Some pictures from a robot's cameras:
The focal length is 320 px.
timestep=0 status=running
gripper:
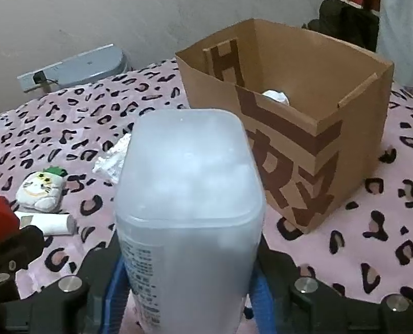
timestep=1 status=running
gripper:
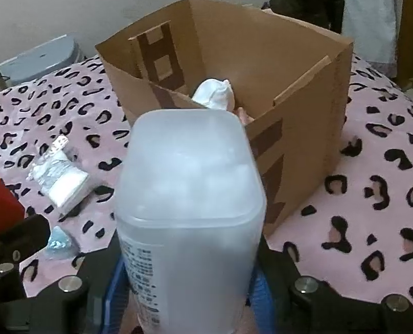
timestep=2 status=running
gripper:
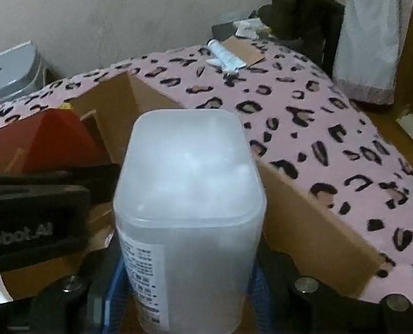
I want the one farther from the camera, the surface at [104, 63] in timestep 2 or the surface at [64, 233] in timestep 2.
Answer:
The surface at [104, 63] in timestep 2
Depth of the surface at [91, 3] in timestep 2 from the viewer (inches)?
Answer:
Approx. 38.7 inches
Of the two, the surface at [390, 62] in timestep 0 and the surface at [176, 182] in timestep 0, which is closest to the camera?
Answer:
The surface at [176, 182] in timestep 0
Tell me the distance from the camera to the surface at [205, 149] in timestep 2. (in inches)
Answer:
Approx. 3.7 inches
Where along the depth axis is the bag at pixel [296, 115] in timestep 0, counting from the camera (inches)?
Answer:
Approx. 9.8 inches
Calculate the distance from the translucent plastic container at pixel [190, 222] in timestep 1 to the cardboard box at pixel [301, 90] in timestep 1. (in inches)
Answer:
Approx. 6.3 inches
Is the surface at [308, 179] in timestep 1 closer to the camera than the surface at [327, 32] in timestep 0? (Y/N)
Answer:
Y
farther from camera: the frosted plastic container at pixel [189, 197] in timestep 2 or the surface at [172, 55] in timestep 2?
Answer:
The surface at [172, 55] in timestep 2
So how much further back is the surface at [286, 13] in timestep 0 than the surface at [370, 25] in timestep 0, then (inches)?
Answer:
Approx. 8.3 inches
